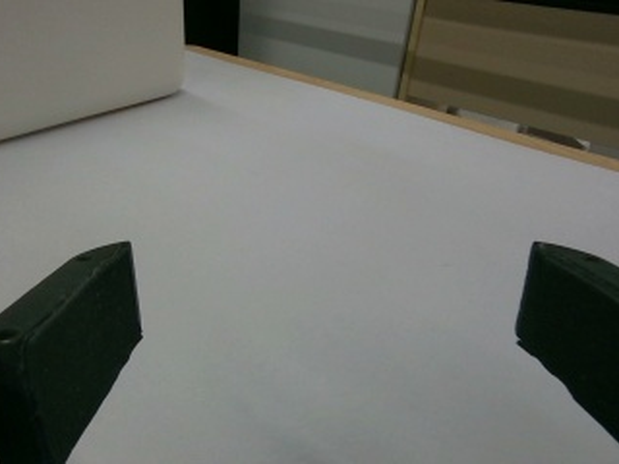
how much deeper in the frame is point [451, 82] than point [453, 432]
Answer in m.
Answer:
1.263
how much deeper in the frame is point [494, 227] than point [254, 385]
Answer in m.
Answer:
0.112
how much deeper in the frame is point [229, 31] than point [445, 279]
Answer in m.
Answer:
1.235
Based on this photo, what's the distance between point [254, 385] and point [229, 31]? Answer in m.
Answer:
1.533
Tell me the distance from the camera to point [451, 24]. Answer in m.
Answer:
1.341
Tell me the distance between point [494, 227] and point [451, 82]. Answer in m.
Answer:
1.295
